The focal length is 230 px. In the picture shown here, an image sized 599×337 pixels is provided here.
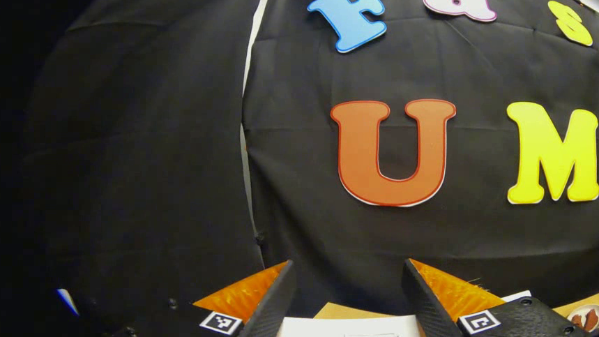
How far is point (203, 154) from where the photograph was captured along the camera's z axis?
0.576 m

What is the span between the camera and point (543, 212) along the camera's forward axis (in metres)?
0.274

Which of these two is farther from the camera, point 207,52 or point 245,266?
point 245,266

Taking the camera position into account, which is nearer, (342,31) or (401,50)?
(401,50)

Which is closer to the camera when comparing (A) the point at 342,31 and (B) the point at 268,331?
(B) the point at 268,331

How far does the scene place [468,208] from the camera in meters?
0.390

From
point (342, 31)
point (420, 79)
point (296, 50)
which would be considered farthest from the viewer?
point (296, 50)

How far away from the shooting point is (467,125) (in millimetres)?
390

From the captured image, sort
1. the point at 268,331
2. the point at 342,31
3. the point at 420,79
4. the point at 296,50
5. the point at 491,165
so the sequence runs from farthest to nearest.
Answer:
1. the point at 296,50
2. the point at 342,31
3. the point at 420,79
4. the point at 491,165
5. the point at 268,331

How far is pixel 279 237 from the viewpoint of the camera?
0.640m

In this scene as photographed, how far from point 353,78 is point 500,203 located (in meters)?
0.514

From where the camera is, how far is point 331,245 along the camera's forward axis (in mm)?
557

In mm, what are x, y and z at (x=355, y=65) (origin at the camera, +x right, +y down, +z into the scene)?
(132, -313, 524)

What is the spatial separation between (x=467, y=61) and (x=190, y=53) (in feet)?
2.463

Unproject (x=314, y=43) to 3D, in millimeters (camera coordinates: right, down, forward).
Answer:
(18, -428, 580)

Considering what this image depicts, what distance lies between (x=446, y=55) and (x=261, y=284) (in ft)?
2.031

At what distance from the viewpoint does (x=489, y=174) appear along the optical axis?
364mm

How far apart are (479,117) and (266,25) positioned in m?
0.775

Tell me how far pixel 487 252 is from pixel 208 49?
99.5 cm

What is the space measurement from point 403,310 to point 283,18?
114.3 centimetres

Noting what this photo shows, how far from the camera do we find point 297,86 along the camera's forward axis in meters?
0.603

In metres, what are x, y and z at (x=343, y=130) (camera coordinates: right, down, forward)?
(0.107, -0.110, 0.541)

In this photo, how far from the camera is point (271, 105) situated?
2.093 feet
